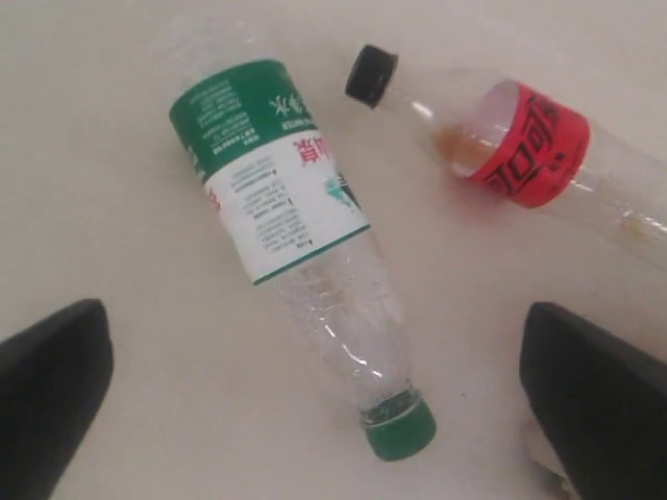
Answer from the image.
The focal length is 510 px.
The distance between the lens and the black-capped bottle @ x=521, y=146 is 276 mm.
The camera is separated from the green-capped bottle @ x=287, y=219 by 227 mm.
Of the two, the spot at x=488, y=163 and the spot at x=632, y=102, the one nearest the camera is the spot at x=488, y=163.
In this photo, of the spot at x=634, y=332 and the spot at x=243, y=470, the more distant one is the spot at x=634, y=332.
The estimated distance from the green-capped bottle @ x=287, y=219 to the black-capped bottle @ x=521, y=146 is 137 mm.
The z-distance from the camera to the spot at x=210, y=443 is 256 mm.
